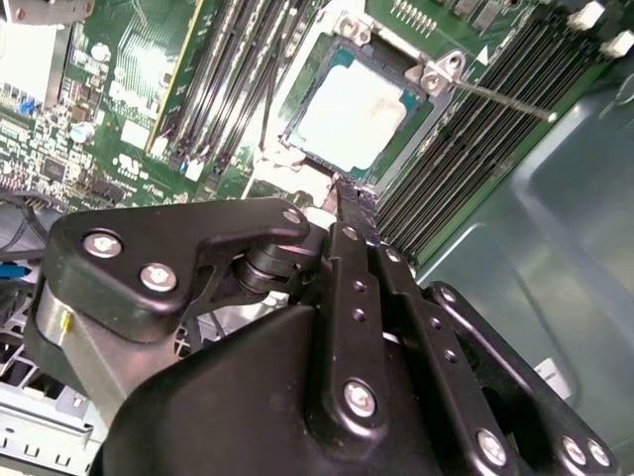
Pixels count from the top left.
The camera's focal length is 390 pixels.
Is the cpu at 357,113 nearer the camera than pixel 451,375, or is it the reverse?
Answer: pixel 451,375
Give me the depth of pixel 406,107. (Unit: centimeters) No need to be exact. Leave out the unit.
Answer: 19
Could you estimate how far pixel 136,260 is from the camera (centimeters)? No need to be exact. Leave out the unit.
Answer: 7
